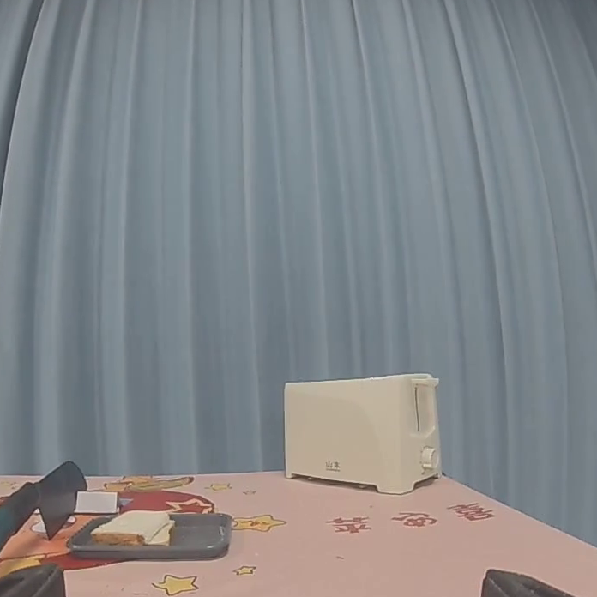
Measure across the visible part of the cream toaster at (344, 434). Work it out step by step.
True size: about 23.4 cm
Edges: (286, 434), (437, 434)
Size in the image = 437 - 286 = 151 px
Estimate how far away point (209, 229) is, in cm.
131.0
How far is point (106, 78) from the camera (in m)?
1.340
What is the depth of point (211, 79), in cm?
135.0
